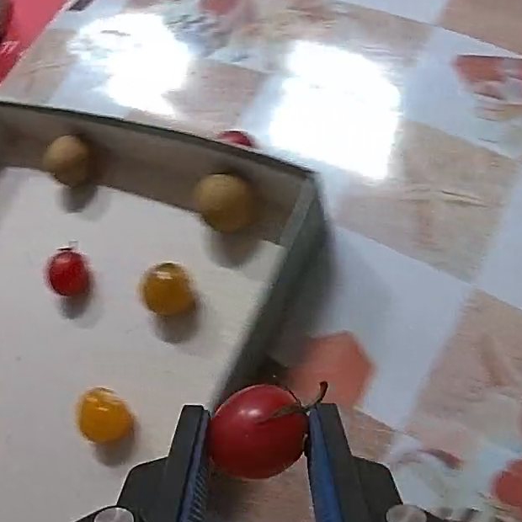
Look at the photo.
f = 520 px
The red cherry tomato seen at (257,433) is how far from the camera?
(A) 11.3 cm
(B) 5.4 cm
A
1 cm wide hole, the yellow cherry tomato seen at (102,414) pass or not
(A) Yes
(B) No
B
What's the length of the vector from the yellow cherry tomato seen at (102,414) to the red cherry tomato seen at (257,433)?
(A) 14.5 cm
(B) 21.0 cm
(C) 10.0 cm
C
